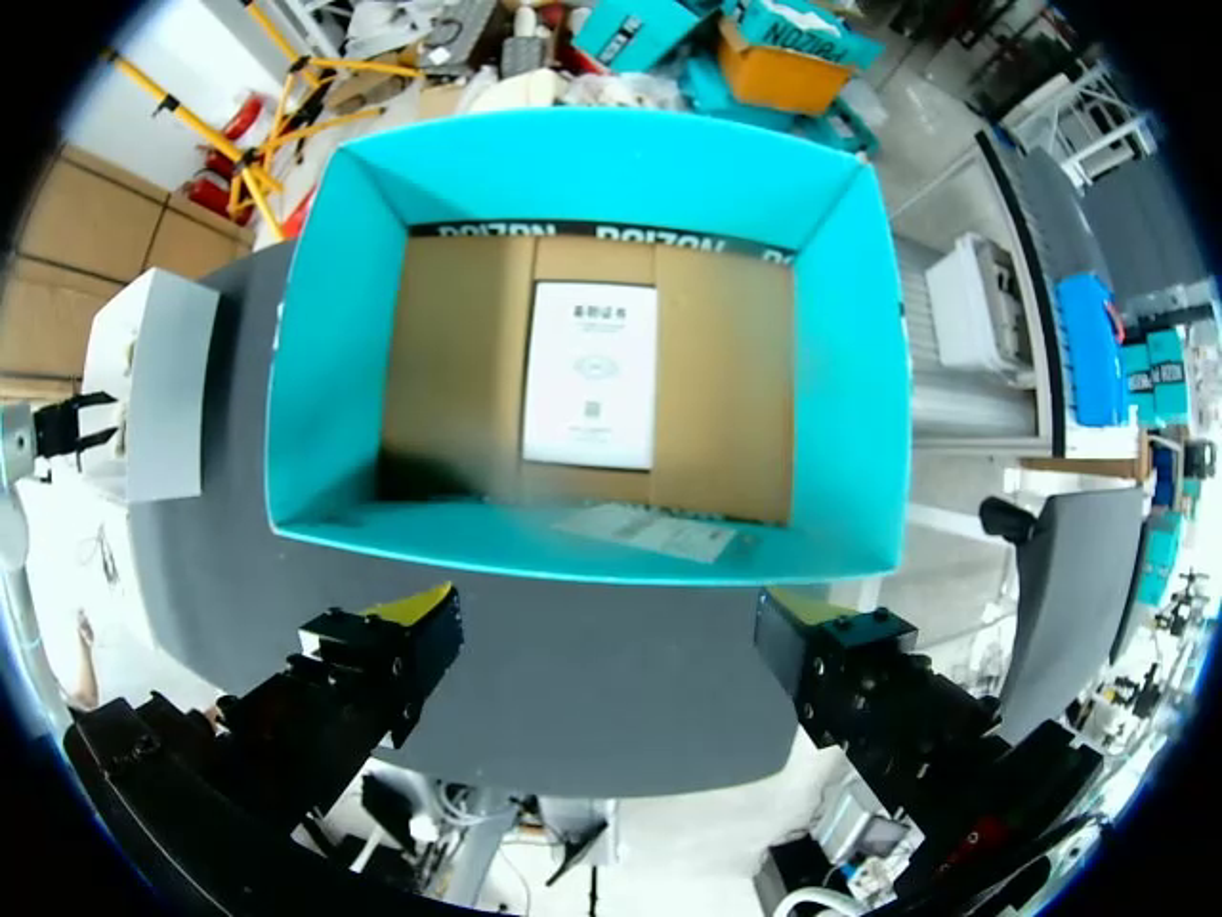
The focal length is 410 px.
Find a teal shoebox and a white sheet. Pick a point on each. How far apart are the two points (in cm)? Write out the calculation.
Teal shoebox: at (575, 545), depth ≈ 23.5 cm
White sheet: at (594, 373), depth ≈ 34.5 cm
Gap in the image plane ≈ 12.3 cm
Depth gap = 34.5 - 23.5 = 11.0 cm
Distance = sqrt(gap in the image plane^2 + depth gap^2) = sqrt(12.3^2 + 11.0^2) = 16.5 cm
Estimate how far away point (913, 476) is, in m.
0.387
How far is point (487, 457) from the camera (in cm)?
34.4
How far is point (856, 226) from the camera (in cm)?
22.7
